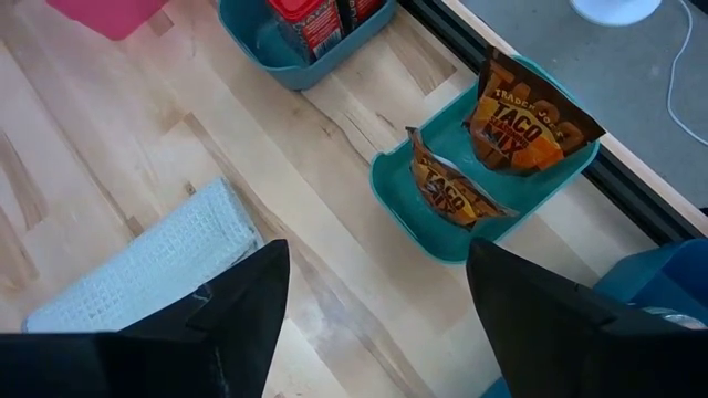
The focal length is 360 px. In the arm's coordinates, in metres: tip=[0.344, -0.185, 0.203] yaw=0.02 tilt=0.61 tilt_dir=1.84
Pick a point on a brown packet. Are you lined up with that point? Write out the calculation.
Brown packet: at (454, 195)
Going straight down, the gripper lands at: (406, 272)
Offset right in the picture ≈ 0.034 m
Offset up in the picture ≈ 0.047 m
Picture right, in the arm's axes = (cos(yaw), sin(yaw)) = (cos(0.02), sin(0.02)) = (1.000, 0.020)
Picture up, in the arm's axes = (-sin(yaw), cos(yaw)) = (-0.020, 1.000)
Move = offset right * picture right + offset up * picture up = 0.034 * (1.000, 0.020) + 0.047 * (-0.020, 1.000) = (0.033, 0.048) m
Target = tip + move = (0.344, -0.185) + (0.033, 0.048) = (0.377, -0.137) m
Length of the move = sqrt(0.033^2 + 0.048^2) = 0.058 m
Lined up (within 0.02 m)? 0.058 >= 0.02, so no
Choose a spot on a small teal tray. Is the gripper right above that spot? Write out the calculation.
Small teal tray: at (522, 192)
Going straight down, the gripper lands at: (406, 272)
Offset right in the picture ≈ 0.098 m
Offset up in the picture ≈ 0.064 m
Picture right, in the arm's axes = (cos(yaw), sin(yaw)) = (cos(0.02), sin(0.02)) = (1.000, 0.020)
Picture up, in the arm's axes = (-sin(yaw), cos(yaw)) = (-0.020, 1.000)
Move = offset right * picture right + offset up * picture up = 0.098 * (1.000, 0.020) + 0.064 * (-0.020, 1.000) = (0.097, 0.066) m
Target = tip + move = (0.344, -0.185) + (0.097, 0.066) = (0.441, -0.119) m
Length of the move = sqrt(0.097^2 + 0.066^2) = 0.117 m
Lined up (within 0.02 m)? 0.117 >= 0.02, so no
